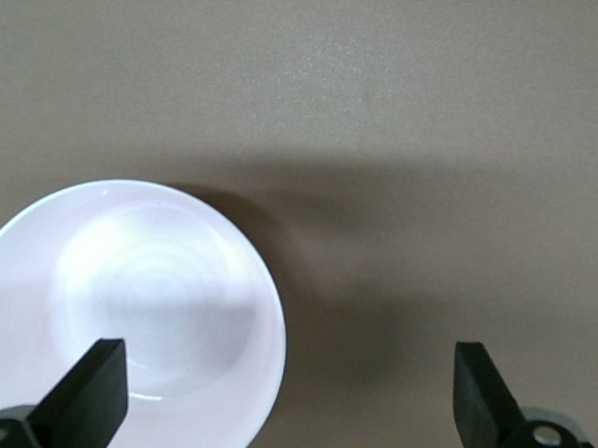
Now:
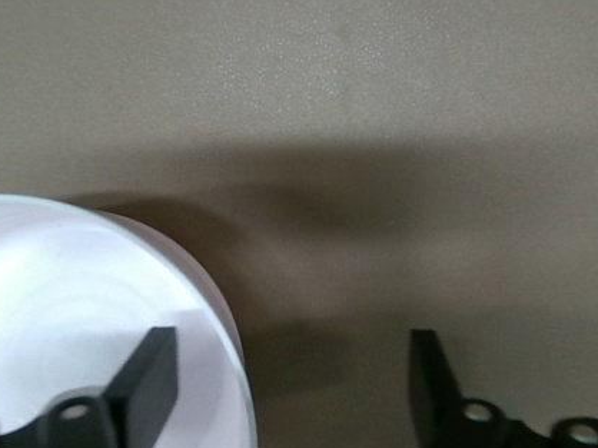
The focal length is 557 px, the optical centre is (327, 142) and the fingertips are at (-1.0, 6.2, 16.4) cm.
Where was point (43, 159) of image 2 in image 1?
[148, 157]
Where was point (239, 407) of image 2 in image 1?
[267, 345]
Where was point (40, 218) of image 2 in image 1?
[147, 196]
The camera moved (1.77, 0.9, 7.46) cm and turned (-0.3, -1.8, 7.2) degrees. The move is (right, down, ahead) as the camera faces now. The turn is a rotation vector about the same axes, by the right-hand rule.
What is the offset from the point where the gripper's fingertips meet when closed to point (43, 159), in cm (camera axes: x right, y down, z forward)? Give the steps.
Same point in image 1: (148, 157)
Lens distortion: small
Corrected for the turn = (148, 157) rotated by (0.3, 1.8, -7.2) degrees = (170, 175)
Shift in x = 170 - 43 = 127 px
Pixels from centre = 170 - 327 = -157 px
Depth = (focal length × move right - pixels from centre × move ahead) / shift = (557 × 1.77 - (-157) × 7.46) / 127 = (985.89 - (-1171.22)) / 127 = 2157.11 / 127 = 17.0 cm
Right of the camera = (x - centre x) × depth / focal length = (43 - 327) × 17.0 / 557 = -8.7 cm
Down from the camera = (y - centre y) × depth / focal length = (159 - 142) × 17.0 / 557 = 0.5 cm
From the fingertips = (right, down, depth) - fingertips = (-8.7, 0.5, 17.0) - (-1.0, 6.2, 16.4) = (-7.7, -5.7, 0.6) cm
Is that point where the fingertips would close? no
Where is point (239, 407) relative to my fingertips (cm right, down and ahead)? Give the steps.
Same point in image 1: (267, 345)
Lens distortion: small
Corrected for the turn = (267, 345) rotated by (0.3, 1.8, -7.2) degrees = (310, 346)
Shift in x = 310 - 239 = 71 px
Pixels from centre = 310 - 327 = -17 px
Depth = (focal length × move right - pixels from centre × move ahead) / shift = (557 × 1.77 - (-17) × 7.46) / 71 = (985.89 - (-126.82)) / 71 = 1112.71 / 71 = 15.7 cm
Right of the camera = (x - centre x) × depth / focal length = (239 - 327) × 15.7 / 557 = -2.5 cm
Down from the camera = (y - centre y) × depth / focal length = (407 - 142) × 15.7 / 557 = 7.5 cm
From the fingertips = (right, down, depth) - fingertips = (-2.5, 7.5, 15.7) - (-1.0, 6.2, 16.4) = (-1.5, 1.3, -0.7) cm
Is that point where the fingertips would close? maybe
